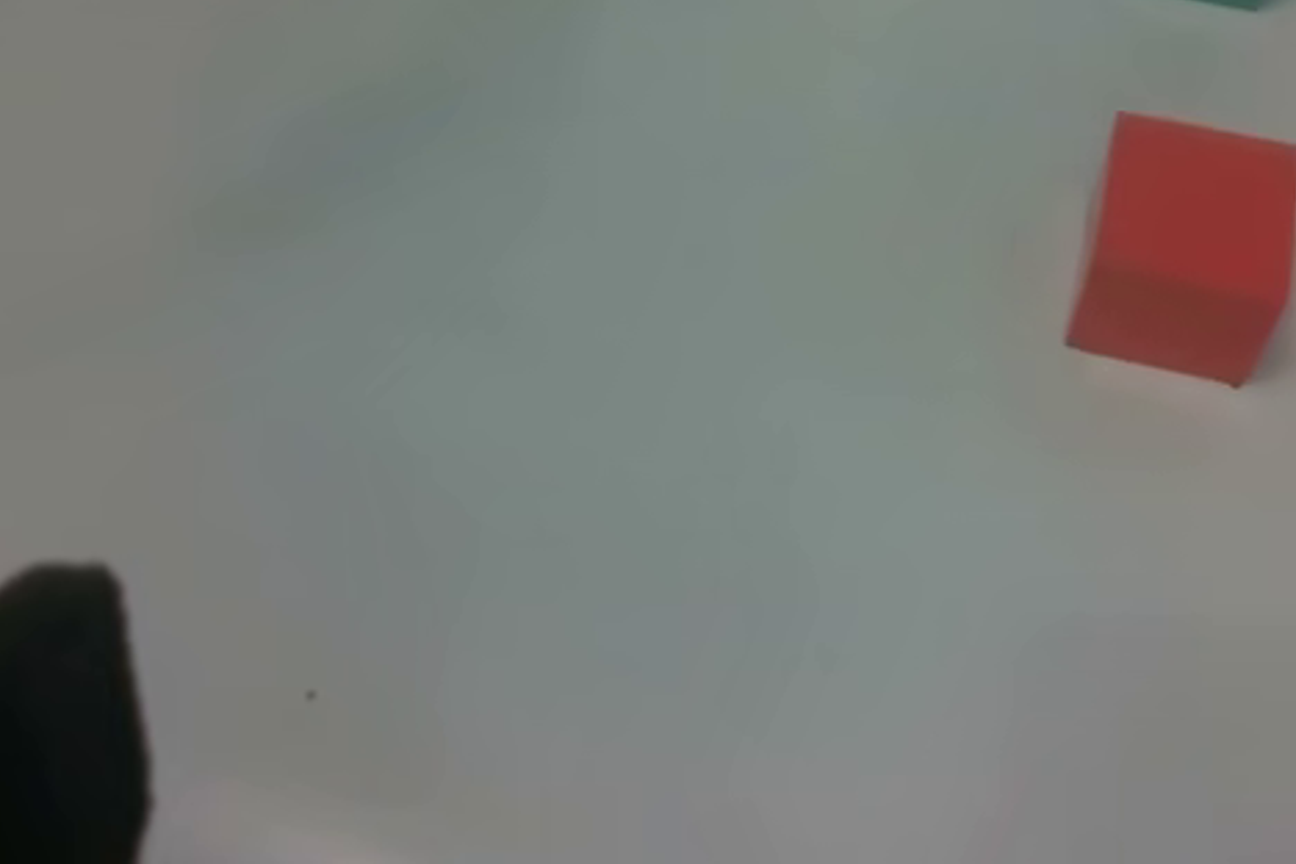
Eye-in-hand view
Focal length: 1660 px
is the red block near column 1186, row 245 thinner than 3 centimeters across No
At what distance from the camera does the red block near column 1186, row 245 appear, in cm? 34.9
